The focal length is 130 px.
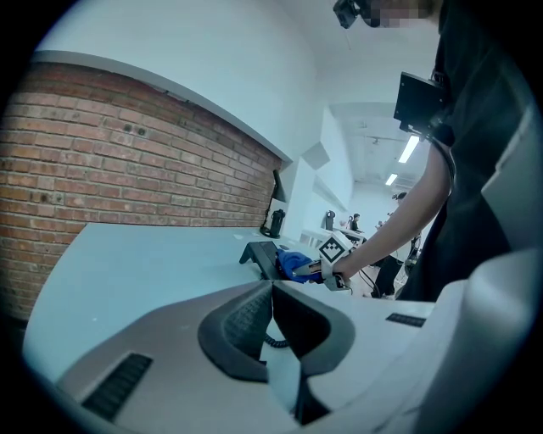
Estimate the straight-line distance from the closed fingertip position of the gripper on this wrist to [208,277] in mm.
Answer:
329

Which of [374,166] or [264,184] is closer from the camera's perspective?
[264,184]

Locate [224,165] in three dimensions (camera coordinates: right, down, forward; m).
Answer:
(-0.302, -0.328, 0.775)

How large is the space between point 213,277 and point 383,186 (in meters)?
5.56

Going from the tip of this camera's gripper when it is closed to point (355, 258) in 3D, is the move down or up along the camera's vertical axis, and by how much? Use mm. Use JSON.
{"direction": "down", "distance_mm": 63}

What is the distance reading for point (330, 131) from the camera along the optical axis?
1118 millimetres

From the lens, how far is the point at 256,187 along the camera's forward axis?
41.04 inches

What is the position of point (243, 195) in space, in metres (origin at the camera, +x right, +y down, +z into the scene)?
(-0.212, -0.157, 0.953)

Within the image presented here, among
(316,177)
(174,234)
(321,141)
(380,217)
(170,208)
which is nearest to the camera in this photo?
(174,234)

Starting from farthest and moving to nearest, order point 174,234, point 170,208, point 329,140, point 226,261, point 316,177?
point 316,177 > point 329,140 > point 170,208 > point 174,234 > point 226,261

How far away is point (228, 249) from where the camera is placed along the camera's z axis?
56.5 centimetres

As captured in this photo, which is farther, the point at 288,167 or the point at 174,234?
the point at 288,167

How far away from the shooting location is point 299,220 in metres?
1.35

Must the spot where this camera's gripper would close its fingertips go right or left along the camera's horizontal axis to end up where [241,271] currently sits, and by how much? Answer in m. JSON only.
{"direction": "left", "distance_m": 0.112}

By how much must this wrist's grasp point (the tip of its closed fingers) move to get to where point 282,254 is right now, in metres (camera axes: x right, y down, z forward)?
(0.031, 0.082, 0.325)

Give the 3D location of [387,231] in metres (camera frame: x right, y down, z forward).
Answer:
(0.308, 0.042, 0.270)

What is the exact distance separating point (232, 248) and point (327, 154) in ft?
3.97

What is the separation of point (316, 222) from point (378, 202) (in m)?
3.35

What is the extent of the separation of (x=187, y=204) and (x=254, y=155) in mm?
603

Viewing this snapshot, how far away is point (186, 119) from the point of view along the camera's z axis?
51.5cm

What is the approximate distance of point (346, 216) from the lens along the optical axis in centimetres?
418.9

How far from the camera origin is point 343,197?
10.215 ft

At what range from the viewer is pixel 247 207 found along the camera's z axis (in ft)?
3.34

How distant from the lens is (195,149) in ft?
2.00

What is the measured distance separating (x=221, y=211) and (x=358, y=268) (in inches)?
32.08

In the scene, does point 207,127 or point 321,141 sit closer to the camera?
point 207,127

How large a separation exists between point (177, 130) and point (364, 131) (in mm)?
3286
